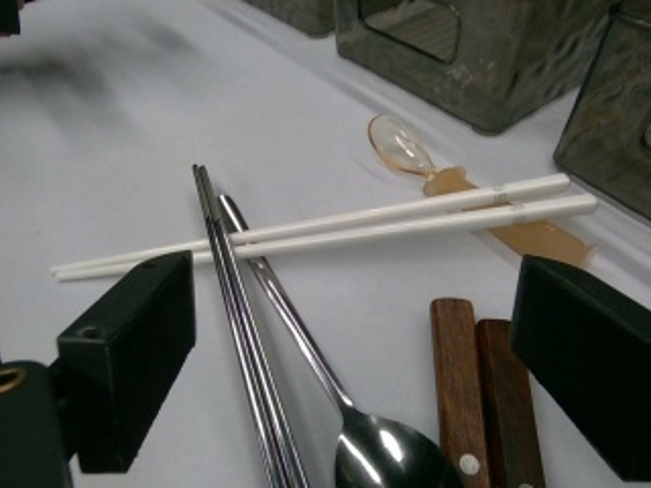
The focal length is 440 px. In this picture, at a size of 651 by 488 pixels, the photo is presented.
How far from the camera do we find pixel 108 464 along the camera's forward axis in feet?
0.217

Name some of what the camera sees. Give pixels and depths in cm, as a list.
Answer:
- spoon [367,444]: 13.9 cm

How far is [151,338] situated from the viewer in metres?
0.075

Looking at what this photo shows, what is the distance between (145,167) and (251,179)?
0.228 feet

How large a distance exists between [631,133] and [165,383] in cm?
20.6

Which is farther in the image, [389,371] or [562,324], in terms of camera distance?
[389,371]

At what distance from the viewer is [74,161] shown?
273 millimetres

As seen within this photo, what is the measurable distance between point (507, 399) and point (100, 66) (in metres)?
0.379

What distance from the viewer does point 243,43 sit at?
35.9 centimetres

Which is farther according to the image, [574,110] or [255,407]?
[574,110]

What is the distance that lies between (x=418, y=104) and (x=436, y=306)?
15.7cm

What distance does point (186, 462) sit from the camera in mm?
152

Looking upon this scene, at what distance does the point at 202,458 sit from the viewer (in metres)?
0.152

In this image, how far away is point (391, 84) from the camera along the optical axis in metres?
0.298

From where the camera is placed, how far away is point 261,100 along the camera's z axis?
0.300m

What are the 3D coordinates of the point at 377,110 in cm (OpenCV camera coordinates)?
(3.3, -8.4, 28.1)

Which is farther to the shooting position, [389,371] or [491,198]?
[491,198]

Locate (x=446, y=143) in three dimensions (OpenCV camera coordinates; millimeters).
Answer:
(69, -57, 254)
